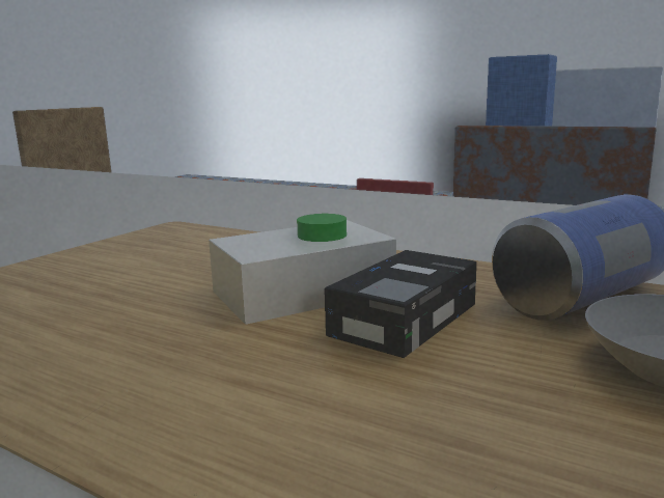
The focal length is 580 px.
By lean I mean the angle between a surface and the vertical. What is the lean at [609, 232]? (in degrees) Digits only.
41
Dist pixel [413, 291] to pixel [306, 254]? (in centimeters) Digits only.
8
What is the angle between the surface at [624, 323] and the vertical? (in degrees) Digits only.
44
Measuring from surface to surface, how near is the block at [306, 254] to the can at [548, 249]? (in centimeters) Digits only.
7
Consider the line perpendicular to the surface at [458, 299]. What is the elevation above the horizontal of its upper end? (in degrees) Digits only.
0
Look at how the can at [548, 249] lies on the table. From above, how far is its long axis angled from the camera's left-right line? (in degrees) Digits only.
36
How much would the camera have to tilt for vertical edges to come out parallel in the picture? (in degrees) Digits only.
16
